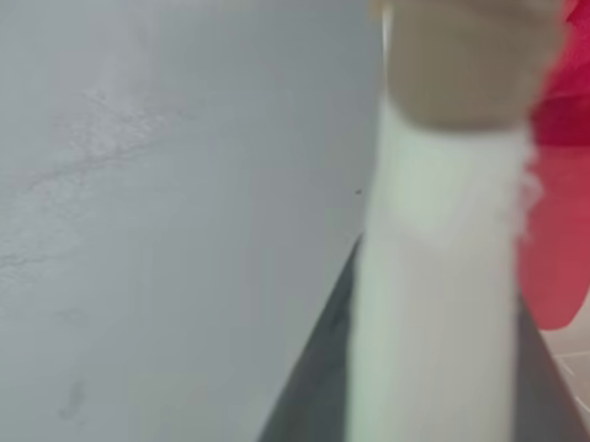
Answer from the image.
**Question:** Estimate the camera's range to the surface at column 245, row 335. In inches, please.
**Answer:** The camera is 10.0 inches from the surface at column 245, row 335.

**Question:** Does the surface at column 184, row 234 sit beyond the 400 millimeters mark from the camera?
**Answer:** No.

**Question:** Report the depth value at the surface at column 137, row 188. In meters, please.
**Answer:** The surface at column 137, row 188 sits about 0.233 meters away.

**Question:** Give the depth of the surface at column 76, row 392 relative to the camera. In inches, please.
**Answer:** 10.5 inches, roughly.

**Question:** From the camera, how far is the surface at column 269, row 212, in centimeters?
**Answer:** 23.1 centimeters.

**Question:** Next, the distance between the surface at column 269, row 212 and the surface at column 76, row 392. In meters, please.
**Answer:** ~0.110 meters

